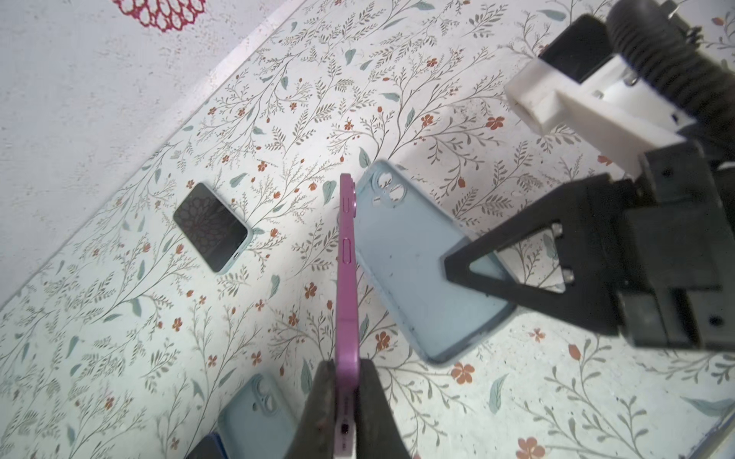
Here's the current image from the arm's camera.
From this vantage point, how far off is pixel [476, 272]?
16.0 centimeters
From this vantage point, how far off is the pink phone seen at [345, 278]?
10.4 centimeters
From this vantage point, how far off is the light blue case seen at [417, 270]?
19.1 centimeters
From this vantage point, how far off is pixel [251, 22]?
52.3 centimeters
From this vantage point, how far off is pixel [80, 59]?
40.8 centimeters
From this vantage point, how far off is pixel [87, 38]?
40.0 centimeters
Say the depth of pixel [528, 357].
21.5 centimeters
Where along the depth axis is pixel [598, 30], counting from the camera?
12.7 centimeters
